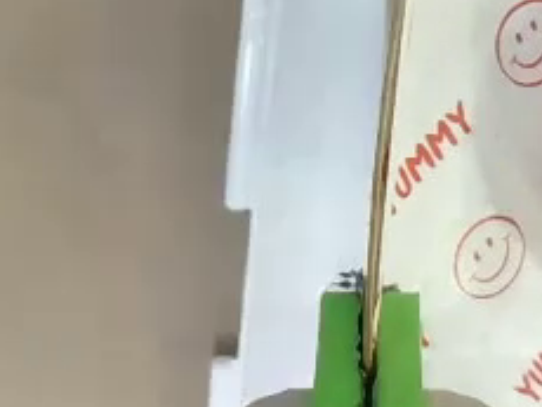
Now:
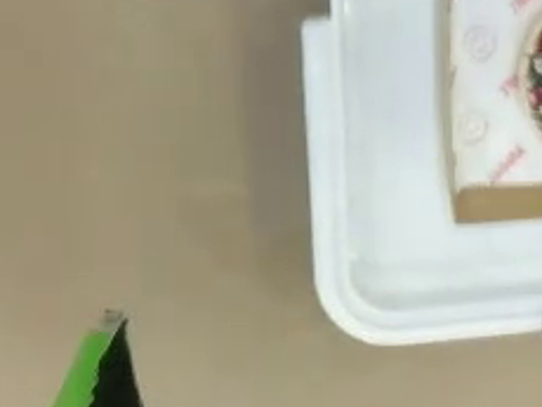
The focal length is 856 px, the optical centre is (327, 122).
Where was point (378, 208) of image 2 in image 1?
out of view
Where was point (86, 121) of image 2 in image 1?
[28, 385]
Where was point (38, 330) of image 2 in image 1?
out of view
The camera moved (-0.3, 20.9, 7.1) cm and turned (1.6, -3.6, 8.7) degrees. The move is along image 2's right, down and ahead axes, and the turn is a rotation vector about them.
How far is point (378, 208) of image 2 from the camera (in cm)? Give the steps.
Same point in image 1: out of view, so can't triangulate
Estimated depth ≈ 45.7 cm
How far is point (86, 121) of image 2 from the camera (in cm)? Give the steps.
Same point in image 1: (28, 385)
Lens distortion: too large to triangulate
Estimated depth ≈ 44.4 cm
